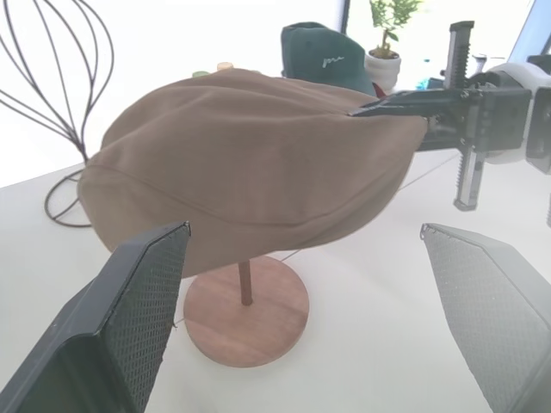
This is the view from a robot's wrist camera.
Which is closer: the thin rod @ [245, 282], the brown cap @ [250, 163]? brown cap
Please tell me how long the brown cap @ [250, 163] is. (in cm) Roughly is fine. 21
